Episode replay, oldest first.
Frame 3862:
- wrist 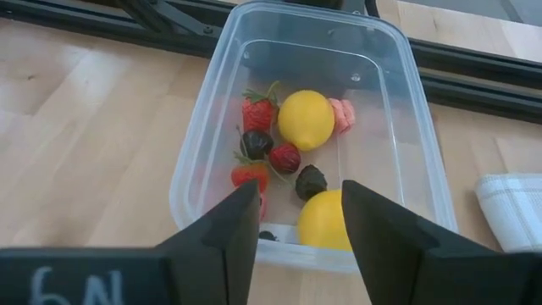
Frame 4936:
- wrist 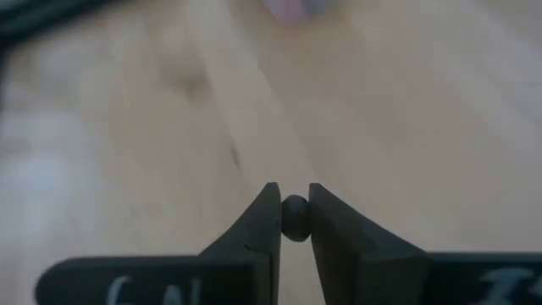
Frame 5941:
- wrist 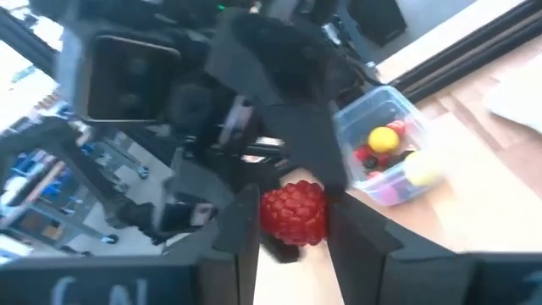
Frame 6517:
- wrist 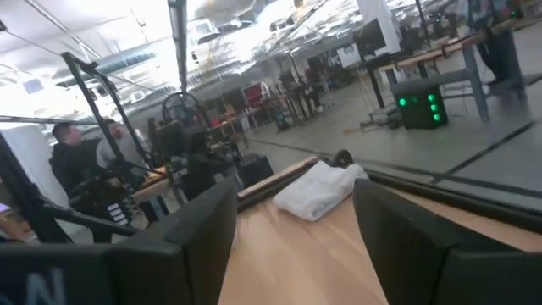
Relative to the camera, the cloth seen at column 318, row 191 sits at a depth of 60.0 cm.
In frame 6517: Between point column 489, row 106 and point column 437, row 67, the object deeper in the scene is point column 437, row 67.
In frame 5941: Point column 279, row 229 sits 8.7 cm from the camera.
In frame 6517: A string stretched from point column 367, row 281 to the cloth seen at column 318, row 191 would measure 26.0 cm.
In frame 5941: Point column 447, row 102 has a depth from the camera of 44.7 cm.
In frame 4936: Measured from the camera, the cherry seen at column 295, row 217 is 9.7 cm away.
